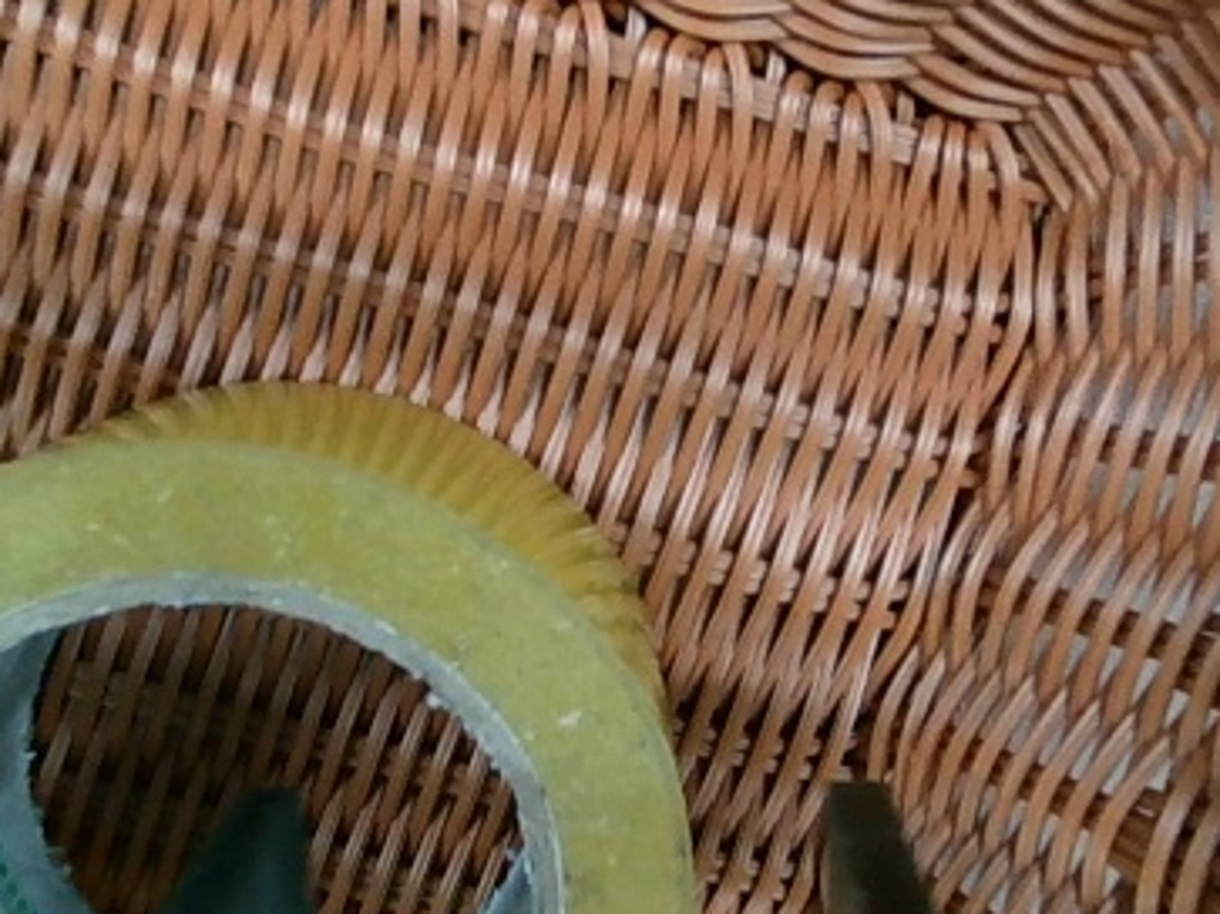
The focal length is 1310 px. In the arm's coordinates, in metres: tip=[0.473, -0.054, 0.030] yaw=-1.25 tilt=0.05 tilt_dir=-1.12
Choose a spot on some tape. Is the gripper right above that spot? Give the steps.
Tape: at (573, 697)
Spot straight below the gripper: (564, 841)
Gap right in the picture ≈ 0.002 m
Gap up in the picture ≈ 0.029 m
Picture right, in the arm's axes = (cos(yaw), sin(yaw)) = (cos(-1.25), sin(-1.25)) = (0.315, -0.949)
Picture up, in the arm's axes = (-sin(yaw), cos(yaw)) = (0.949, 0.315)
Move = gap right × picture right + gap up × picture up = 0.002 × (0.315, -0.949) + 0.029 × (0.949, 0.315) = (0.028, 0.007) m
New position = tip + move = (0.473, -0.054) + (0.028, 0.007) = (0.501, -0.047) m
Distance to move = √(0.028² + 0.007²) = 0.029 m
Lined up (within 0.02 m)? 0.029 ≥ 0.02, so no
